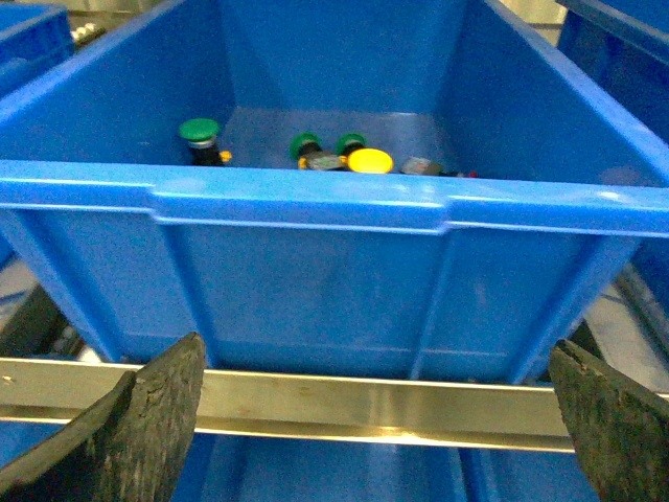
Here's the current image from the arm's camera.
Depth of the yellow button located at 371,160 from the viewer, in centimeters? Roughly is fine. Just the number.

45

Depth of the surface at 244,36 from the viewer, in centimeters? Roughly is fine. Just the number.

55

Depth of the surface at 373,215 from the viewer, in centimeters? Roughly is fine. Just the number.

16

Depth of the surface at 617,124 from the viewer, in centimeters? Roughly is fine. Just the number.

22

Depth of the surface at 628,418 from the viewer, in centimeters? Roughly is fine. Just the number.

8

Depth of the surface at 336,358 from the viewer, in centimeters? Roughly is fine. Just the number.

26

